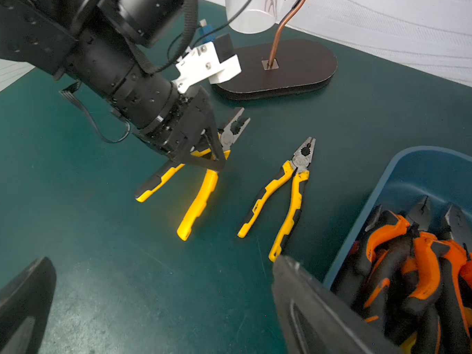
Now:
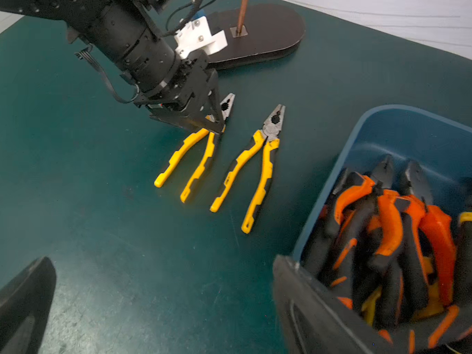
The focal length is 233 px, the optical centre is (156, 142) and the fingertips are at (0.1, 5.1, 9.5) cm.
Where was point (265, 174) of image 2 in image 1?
[294, 204]
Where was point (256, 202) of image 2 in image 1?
[284, 232]
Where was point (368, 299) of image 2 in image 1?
[402, 345]
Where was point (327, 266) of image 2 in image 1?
[358, 303]
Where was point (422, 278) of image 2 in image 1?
[462, 328]
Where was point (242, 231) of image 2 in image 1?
[269, 259]
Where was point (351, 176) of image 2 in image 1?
[384, 214]
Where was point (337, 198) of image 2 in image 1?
[369, 235]
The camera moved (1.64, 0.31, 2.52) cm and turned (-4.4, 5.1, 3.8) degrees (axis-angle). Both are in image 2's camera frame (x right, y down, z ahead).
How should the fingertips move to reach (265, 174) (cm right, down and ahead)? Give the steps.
Same point in image 1: (294, 204)
Lens distortion: small
Corrected for the turn = (294, 204) rotated by (4.4, -5.1, -3.8) degrees = (268, 175)
Parallax in x = 268 - 265 = 3 px, too small to triangulate
Depth by eye ≈ 30.2 cm
Right of the camera ≈ 14.1 cm
Down from the camera ≈ 3.8 cm
Offset = (right, down, depth) - fingertips = (14.1, 3.8, 30.2) - (0.1, 5.1, 9.5) = (14.0, -1.3, 20.7) cm
Would closing now pinch that exact spot? no
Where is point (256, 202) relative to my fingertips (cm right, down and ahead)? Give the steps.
Same point in image 1: (284, 232)
Lens distortion: small
Corrected for the turn = (284, 232) rotated by (4.4, -5.1, -3.8) degrees = (260, 201)
Parallax in x = 260 - 256 = 4 px, too small to triangulate
Depth by eye ≈ 28.8 cm
Right of the camera ≈ 12.3 cm
Down from the camera ≈ 6.9 cm
Offset = (right, down, depth) - fingertips = (12.3, 6.9, 28.8) - (0.1, 5.1, 9.5) = (12.2, 1.8, 19.3) cm
Would closing now pinch that exact spot? no
